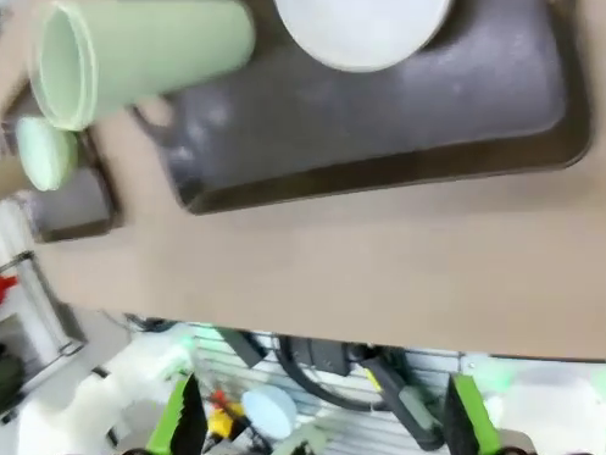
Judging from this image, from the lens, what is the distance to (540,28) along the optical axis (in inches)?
8.90

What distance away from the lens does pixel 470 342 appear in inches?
13.76

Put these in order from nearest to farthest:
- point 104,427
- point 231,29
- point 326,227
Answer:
point 231,29
point 326,227
point 104,427

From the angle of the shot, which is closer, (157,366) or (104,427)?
(104,427)

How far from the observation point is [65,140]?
56.3cm

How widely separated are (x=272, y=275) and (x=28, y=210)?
665 millimetres

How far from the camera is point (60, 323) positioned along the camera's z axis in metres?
3.81

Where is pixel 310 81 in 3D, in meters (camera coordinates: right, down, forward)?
(0.005, -0.115, 0.336)

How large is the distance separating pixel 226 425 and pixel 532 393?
2.090 feet

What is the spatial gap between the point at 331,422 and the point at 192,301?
37.3 centimetres

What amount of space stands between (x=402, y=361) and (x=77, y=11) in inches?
22.17

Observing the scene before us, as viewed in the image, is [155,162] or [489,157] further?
[155,162]

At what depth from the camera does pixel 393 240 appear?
357 millimetres

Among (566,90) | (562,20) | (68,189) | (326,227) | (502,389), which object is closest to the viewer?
(562,20)

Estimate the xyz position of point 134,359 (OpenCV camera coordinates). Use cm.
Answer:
(-36.2, 27.5, 87.1)

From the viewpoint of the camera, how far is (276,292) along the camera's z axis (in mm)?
465

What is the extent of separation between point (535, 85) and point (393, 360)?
1.457 feet

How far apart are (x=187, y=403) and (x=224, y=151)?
31.9 cm

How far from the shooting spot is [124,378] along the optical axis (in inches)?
32.80

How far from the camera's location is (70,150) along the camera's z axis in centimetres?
57.4

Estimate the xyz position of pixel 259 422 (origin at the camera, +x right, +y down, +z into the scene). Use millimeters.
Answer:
(-88, 377, 801)

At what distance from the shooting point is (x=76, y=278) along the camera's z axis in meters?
0.81
